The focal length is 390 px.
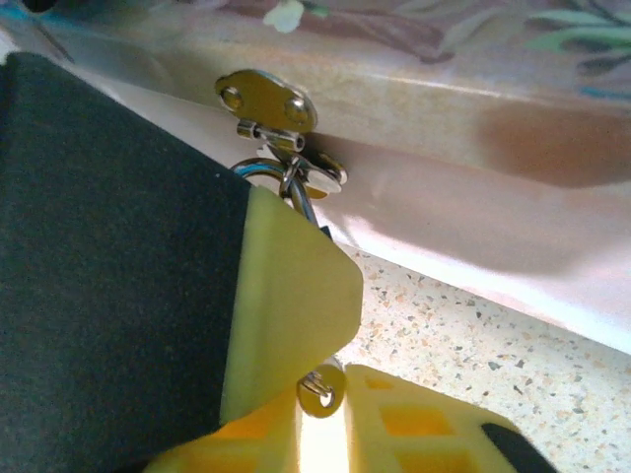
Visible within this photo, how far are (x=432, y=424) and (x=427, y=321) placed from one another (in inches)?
4.12

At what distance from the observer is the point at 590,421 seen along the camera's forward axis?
0.142 metres

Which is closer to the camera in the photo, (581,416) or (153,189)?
(153,189)

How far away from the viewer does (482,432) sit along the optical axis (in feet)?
0.201

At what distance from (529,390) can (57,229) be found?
16.9 cm

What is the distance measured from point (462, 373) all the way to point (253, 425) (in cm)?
12.0

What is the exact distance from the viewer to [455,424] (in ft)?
0.210

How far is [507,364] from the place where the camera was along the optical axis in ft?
0.512

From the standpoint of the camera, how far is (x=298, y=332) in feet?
0.225

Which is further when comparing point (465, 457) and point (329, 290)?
point (329, 290)

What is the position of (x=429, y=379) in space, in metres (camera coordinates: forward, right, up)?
(0.167, 0.049, -0.061)

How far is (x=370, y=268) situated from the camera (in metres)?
0.187

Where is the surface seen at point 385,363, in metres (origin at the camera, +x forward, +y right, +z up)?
(0.176, 0.031, -0.056)

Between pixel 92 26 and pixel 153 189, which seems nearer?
pixel 153 189

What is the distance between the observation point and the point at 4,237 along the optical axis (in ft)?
0.123

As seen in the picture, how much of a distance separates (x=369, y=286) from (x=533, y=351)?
73mm

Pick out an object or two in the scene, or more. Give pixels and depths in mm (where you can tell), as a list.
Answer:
- key (317, 391)
- padlock (302, 200): 97 mm

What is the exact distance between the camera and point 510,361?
6.14 inches
